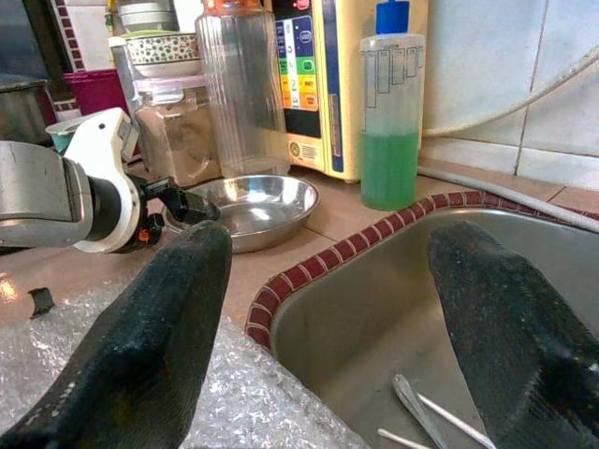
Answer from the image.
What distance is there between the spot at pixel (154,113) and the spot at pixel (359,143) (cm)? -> 25.8 centimeters
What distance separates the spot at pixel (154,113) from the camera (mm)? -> 465 millimeters
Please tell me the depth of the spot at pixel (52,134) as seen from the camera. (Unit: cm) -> 47.2 centimeters
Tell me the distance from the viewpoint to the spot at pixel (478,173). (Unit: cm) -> 47.3 centimeters
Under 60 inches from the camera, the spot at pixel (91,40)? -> yes
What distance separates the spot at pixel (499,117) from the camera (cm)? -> 44.3 centimeters
